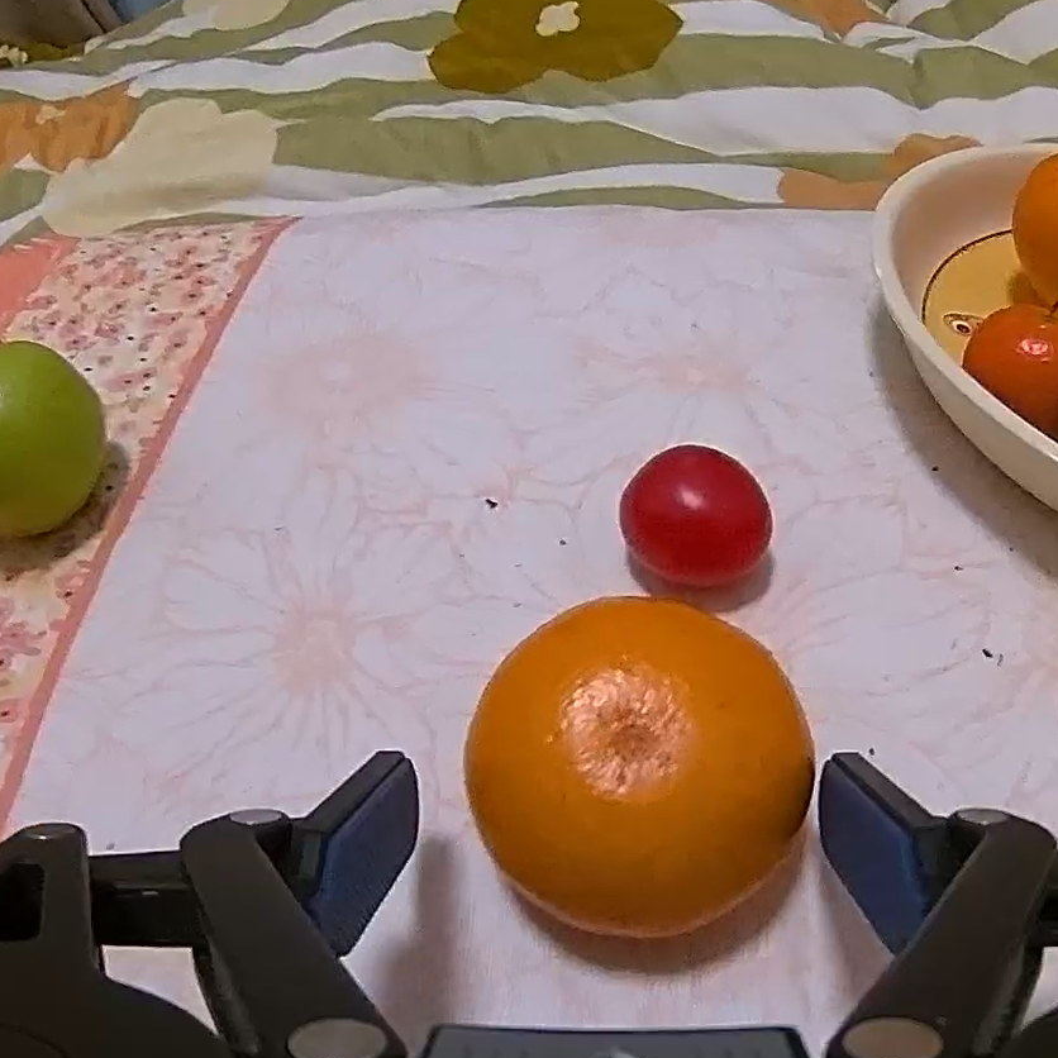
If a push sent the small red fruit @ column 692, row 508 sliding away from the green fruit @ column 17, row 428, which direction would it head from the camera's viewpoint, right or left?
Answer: Right.
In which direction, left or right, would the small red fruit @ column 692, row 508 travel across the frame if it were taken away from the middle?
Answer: Right.
